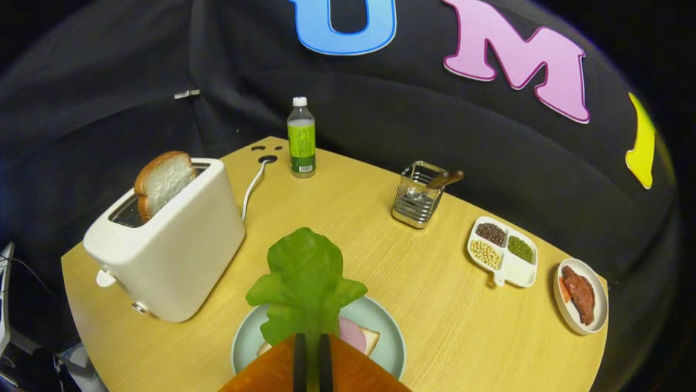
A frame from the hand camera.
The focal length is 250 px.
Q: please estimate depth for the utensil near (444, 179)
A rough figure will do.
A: 0.36 m
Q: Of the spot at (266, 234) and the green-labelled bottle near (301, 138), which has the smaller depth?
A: the spot at (266, 234)
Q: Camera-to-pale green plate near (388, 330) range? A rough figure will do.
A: 0.25 m
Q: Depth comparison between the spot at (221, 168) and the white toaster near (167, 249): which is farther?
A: the spot at (221, 168)
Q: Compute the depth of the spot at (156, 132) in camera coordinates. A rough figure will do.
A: 0.76 m
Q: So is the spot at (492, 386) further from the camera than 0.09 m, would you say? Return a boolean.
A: true
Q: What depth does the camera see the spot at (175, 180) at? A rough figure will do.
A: 0.24 m
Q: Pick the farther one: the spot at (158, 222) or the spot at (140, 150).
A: the spot at (140, 150)
